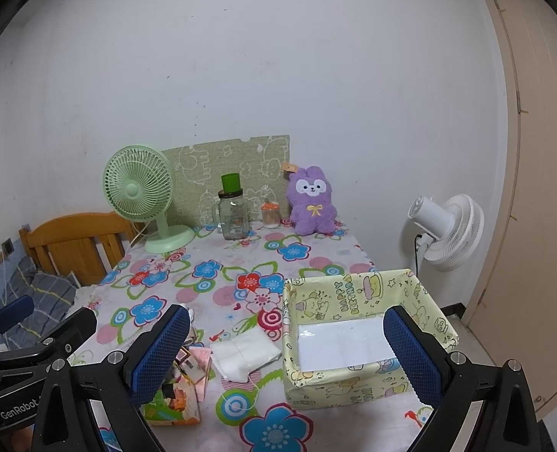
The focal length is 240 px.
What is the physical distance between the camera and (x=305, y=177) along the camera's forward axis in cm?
70.5

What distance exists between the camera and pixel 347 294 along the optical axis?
1.045 ft

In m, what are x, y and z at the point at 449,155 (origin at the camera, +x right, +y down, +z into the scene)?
(0.682, -0.298, 0.733)

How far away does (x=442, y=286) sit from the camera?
0.985 metres

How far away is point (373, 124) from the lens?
69.7 cm

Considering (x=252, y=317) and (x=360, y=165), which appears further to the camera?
(x=360, y=165)

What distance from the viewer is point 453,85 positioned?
2.024 ft

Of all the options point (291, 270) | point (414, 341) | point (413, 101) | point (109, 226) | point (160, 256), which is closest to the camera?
point (414, 341)

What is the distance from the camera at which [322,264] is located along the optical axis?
20.60 inches

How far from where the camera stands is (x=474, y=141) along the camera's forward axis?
2.303 ft

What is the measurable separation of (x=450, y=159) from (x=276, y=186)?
71.2 cm

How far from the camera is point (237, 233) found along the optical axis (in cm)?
66.8

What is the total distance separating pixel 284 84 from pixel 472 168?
0.856m

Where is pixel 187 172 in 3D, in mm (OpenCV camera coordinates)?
(-305, -183, 733)

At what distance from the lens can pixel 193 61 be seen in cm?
58.9

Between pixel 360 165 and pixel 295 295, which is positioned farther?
pixel 360 165

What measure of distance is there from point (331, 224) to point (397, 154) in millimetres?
378

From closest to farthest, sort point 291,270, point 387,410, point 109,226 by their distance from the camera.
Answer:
point 387,410 → point 291,270 → point 109,226

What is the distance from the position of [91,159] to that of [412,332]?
1.035m

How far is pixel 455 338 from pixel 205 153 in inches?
30.51

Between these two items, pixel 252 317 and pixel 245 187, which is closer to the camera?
pixel 252 317

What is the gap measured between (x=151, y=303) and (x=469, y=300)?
4.983ft

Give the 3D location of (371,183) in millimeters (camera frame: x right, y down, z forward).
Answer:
(327, -153, 776)
